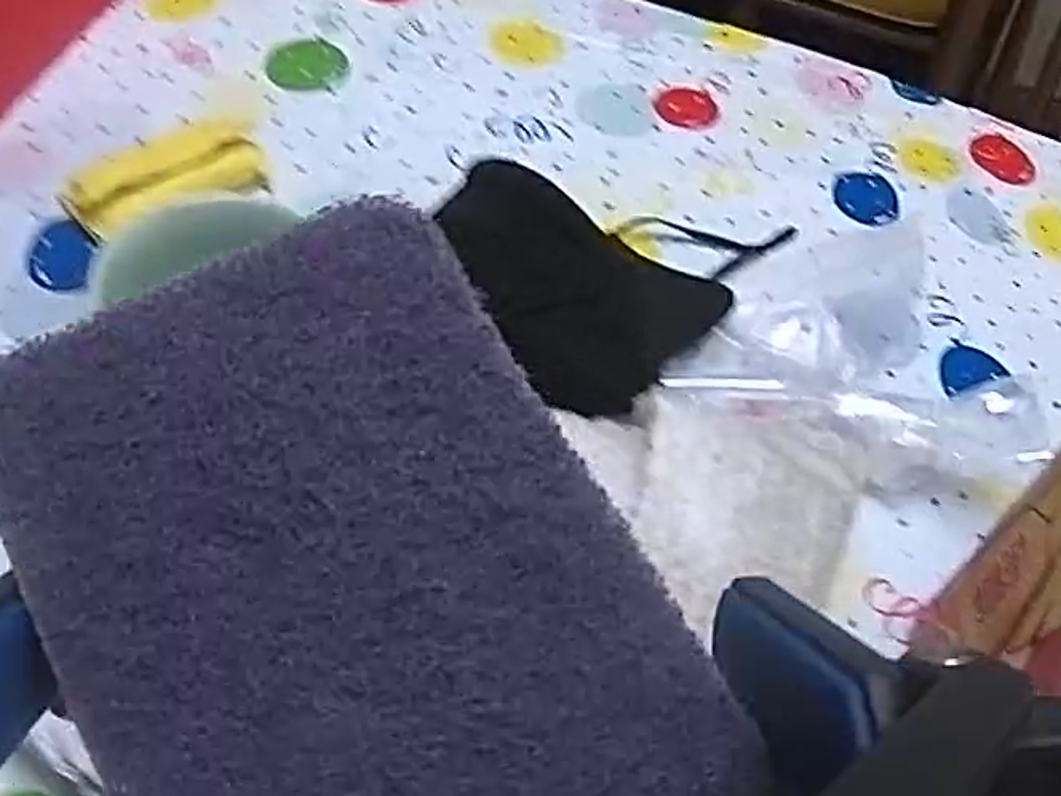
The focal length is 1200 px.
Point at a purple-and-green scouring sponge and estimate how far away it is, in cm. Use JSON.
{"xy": [328, 568], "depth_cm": 12.4}
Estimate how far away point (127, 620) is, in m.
0.120
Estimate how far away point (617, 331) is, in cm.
40.6
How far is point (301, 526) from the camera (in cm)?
12.7
